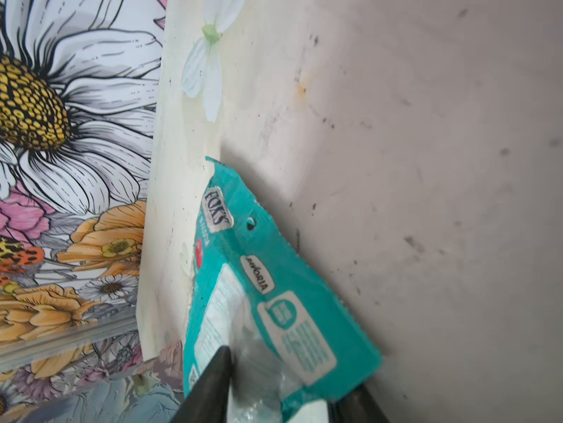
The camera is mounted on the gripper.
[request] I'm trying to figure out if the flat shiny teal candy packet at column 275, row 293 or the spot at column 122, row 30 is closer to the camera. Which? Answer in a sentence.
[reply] Of the spot at column 122, row 30 and the flat shiny teal candy packet at column 275, row 293, the one nearer the lens is the flat shiny teal candy packet at column 275, row 293.
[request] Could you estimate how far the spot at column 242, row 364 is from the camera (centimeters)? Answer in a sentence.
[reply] The depth of the spot at column 242, row 364 is 7.8 cm.
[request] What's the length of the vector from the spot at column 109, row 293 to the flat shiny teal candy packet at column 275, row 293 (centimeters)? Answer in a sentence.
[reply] distance from the spot at column 109, row 293 to the flat shiny teal candy packet at column 275, row 293 is roughly 62.6 cm
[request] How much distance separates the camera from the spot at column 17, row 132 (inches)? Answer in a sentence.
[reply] The spot at column 17, row 132 is at a depth of 9.9 in.
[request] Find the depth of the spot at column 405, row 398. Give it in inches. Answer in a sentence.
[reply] Relative to the camera, the spot at column 405, row 398 sits at a depth of 2.9 in.
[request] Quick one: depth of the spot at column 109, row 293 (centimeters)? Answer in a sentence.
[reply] From the lens, the spot at column 109, row 293 is about 53.9 cm away.
